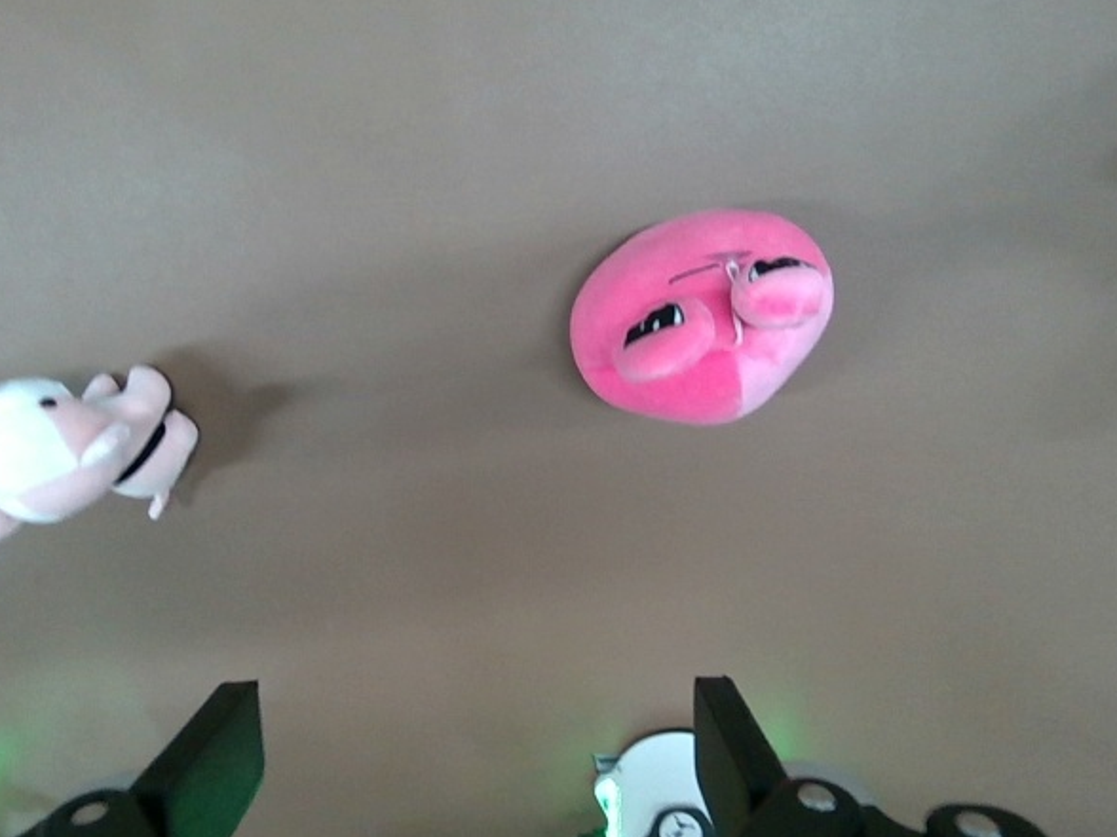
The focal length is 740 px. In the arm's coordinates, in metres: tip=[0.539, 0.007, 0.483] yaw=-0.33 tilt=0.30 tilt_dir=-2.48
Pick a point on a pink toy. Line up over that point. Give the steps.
Pink toy: at (701, 314)
Spot straight below the gripper: (595, 314)
Offset right in the picture ≈ 0.068 m
Offset up in the picture ≈ 0.019 m
Picture right, in the arm's axes = (cos(yaw), sin(yaw)) = (cos(-0.33), sin(-0.33)) = (0.946, -0.324)
Picture up, in the arm's axes = (-sin(yaw), cos(yaw)) = (0.324, 0.946)
Move = offset right · picture right + offset up · picture up = 0.068 · (0.946, -0.324) + 0.019 · (0.324, 0.946) = (0.070, -0.004) m
New position = tip + move = (0.539, 0.007) + (0.070, -0.004) = (0.609, 0.003) m
Length of the move = √(0.070² + (-0.004)²) = 0.070 m
Lined up before the move (within 0.02 m)? 0.070 ≥ 0.02, so no
